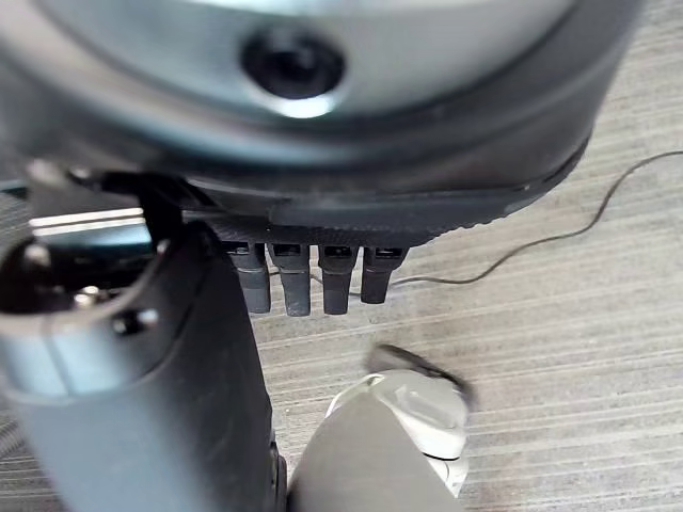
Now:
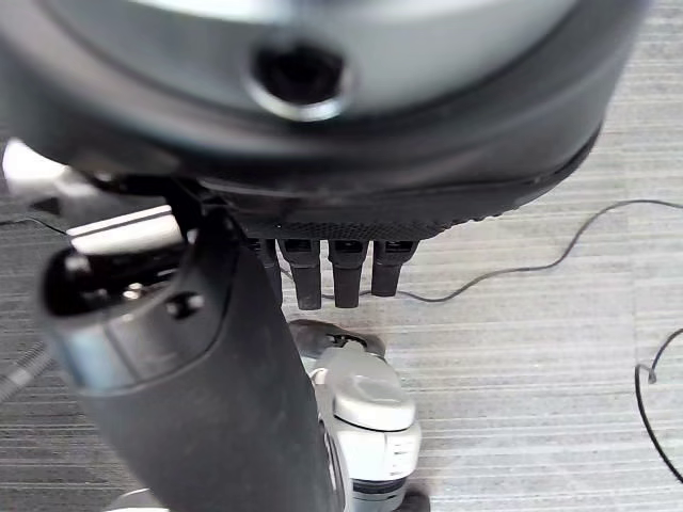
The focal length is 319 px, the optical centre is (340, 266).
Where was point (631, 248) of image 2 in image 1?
[667, 203]
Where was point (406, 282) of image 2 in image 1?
[430, 271]
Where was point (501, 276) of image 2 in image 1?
[530, 251]
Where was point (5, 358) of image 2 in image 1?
hidden
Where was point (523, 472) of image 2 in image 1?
[600, 466]
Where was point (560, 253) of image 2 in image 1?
[590, 219]
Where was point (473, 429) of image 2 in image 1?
[530, 419]
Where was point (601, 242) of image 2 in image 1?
[632, 202]
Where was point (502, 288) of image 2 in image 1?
[533, 263]
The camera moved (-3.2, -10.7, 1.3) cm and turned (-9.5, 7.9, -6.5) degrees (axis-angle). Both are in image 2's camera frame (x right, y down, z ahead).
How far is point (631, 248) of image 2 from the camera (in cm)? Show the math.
Same point in image 1: (667, 203)
Lens distortion: small
With the camera's turn undone = (667, 203) rotated by (9.5, -7.9, 6.5) degrees = (604, 190)
Shift in y = 190 - 248 = -58 px
Pixels from centre = 190 - 266 = -76 px
Depth = (focal length * move down - pixels from centre * move ahead) / shift = (319 * (-10.7) - (-76) * 1.3) / (-58) = (-3413.3 - (-98.8)) / (-58) = -3314.5 / (-58) = 57.1 cm
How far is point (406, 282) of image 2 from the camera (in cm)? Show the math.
Same point in image 1: (430, 271)
Lens distortion: small
With the camera's turn undone = (430, 271) rotated by (9.5, -7.9, 6.5) degrees = (386, 226)
Shift in y = 226 - 282 = -56 px
Pixels from centre = 226 - 266 = -40 px
Depth = (focal length * move down - pixels from centre * move ahead) / shift = (319 * (-10.7) - (-40) * 1.3) / (-56) = (-3413.3 - (-52)) / (-56) = -3361.3 / (-56) = 60.0 cm
